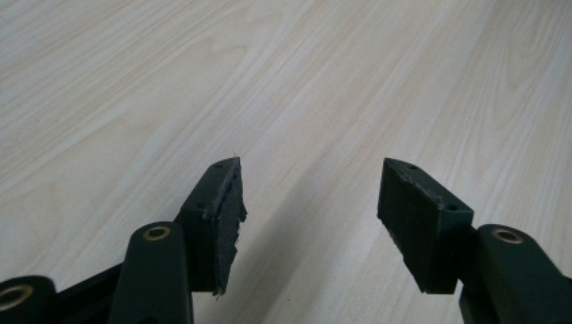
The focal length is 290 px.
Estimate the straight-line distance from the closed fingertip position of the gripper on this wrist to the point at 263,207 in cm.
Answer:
4.7

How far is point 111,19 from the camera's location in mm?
188

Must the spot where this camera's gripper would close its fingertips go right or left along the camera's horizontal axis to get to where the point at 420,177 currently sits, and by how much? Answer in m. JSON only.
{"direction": "right", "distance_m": 0.029}

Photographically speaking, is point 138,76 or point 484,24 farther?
point 484,24

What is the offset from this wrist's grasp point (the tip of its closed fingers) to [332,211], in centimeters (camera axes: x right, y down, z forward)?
(1.5, 2.0, 4.2)

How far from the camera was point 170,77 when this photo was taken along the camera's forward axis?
0.176 metres

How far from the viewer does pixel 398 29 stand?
0.220 meters

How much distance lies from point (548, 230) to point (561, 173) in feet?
0.146

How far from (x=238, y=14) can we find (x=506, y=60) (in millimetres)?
205

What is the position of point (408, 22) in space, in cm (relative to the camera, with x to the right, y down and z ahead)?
(9.5, -10.7, 22.4)

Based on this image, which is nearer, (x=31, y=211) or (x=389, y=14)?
(x=31, y=211)

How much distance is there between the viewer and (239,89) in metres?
0.179

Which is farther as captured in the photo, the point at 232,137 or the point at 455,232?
the point at 232,137

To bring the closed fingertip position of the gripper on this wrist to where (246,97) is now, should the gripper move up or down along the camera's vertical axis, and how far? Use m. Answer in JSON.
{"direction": "up", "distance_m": 0.045}

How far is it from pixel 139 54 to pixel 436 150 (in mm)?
192

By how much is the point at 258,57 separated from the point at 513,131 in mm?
177

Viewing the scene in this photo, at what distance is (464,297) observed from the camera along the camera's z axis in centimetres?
6.9

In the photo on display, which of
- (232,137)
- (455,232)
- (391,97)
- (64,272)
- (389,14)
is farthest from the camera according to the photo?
(389,14)

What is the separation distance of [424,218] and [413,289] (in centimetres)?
8.7

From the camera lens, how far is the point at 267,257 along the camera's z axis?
141 mm

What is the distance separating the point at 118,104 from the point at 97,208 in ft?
0.197

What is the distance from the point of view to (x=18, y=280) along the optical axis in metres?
0.055

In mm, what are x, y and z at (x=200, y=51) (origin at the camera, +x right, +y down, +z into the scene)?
(-54, -70, 187)

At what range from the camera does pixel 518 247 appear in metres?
0.063

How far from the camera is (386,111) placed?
0.186 meters

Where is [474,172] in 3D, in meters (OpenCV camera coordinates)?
(0.115, 0.007, 0.176)

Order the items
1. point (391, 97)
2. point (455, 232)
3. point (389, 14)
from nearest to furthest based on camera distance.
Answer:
point (455, 232)
point (391, 97)
point (389, 14)
